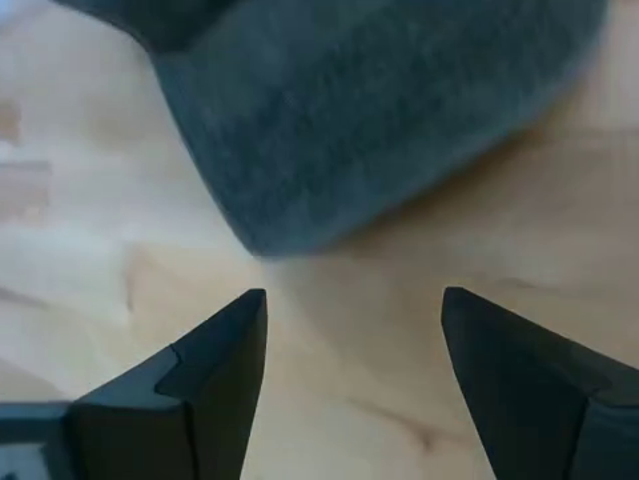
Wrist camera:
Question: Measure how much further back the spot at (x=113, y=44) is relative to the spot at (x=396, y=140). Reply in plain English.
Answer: That's about 3.9 inches.

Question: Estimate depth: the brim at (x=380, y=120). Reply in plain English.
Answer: The depth is 5.5 inches.

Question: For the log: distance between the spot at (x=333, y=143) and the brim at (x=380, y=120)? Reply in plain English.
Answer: About 0.7 inches, straight-line.

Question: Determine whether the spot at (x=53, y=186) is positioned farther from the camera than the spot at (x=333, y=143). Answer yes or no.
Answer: yes

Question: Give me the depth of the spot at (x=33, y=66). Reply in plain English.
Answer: It's roughly 11.4 inches from the lens.

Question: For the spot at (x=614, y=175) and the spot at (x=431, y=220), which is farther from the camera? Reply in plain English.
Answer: The more distant is the spot at (x=431, y=220).

